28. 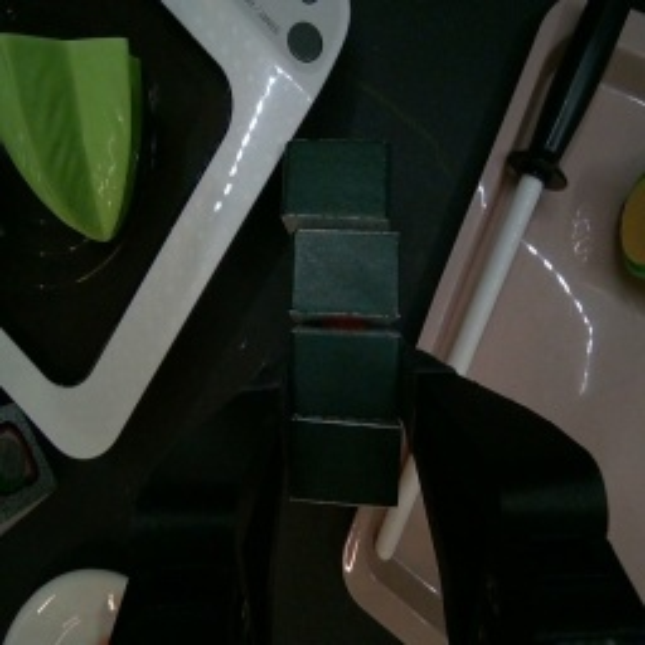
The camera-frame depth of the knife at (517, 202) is 160 mm.
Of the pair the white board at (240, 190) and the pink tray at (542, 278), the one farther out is the pink tray.
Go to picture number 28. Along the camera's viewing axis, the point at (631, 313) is 166 mm out.
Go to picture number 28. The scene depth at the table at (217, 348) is 187 mm.
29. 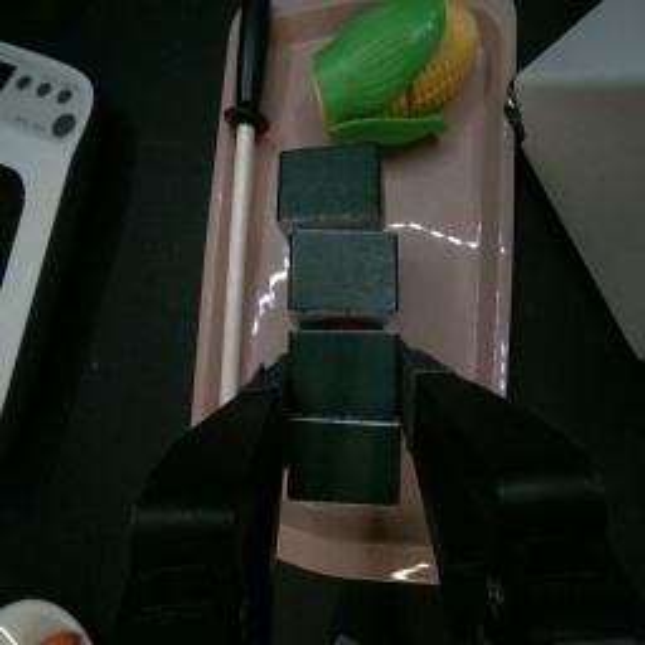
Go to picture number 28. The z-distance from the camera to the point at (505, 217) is 163 mm.
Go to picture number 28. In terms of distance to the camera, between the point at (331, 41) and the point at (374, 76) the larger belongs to the point at (374, 76).
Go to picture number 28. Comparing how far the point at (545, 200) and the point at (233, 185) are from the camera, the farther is the point at (545, 200).
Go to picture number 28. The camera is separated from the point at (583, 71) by 148 mm.
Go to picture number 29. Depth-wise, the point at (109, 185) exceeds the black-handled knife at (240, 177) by 36 mm.
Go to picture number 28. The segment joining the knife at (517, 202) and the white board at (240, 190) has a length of 110 mm.
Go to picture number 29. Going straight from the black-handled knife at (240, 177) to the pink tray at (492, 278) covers 131 mm.
